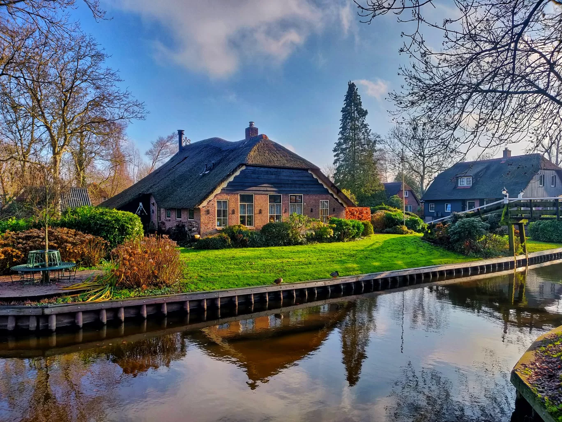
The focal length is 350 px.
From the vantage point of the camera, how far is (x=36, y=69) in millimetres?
12031

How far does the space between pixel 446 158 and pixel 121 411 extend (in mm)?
6887

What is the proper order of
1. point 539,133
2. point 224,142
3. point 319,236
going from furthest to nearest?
point 224,142, point 319,236, point 539,133

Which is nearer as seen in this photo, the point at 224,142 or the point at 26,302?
the point at 26,302

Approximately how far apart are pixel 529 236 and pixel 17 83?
28756 millimetres

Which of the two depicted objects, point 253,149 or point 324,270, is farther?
point 253,149

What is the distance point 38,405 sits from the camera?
5.50 meters

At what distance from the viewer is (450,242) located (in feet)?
59.8

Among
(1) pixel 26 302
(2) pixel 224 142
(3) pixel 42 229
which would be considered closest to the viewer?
(1) pixel 26 302

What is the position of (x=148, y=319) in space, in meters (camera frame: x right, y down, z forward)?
(-3.47, 2.83, 9.24)

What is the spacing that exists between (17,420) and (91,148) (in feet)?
78.5

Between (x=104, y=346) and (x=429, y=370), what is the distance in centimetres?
677

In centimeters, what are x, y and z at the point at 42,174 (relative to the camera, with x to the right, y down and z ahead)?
(-798, -123, 1185)

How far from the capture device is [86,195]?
77.5 ft

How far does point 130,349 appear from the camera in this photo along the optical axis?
7.64 meters

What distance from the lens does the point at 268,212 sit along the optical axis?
19.5 meters

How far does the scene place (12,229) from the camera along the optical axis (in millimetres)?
11977

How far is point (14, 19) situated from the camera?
670 centimetres

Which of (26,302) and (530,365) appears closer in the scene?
(530,365)

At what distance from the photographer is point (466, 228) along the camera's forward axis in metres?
17.3

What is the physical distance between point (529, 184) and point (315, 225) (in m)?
22.4

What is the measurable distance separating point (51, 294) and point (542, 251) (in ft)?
72.9

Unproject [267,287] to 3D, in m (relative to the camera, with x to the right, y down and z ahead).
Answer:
(-0.40, 2.31, 10.66)
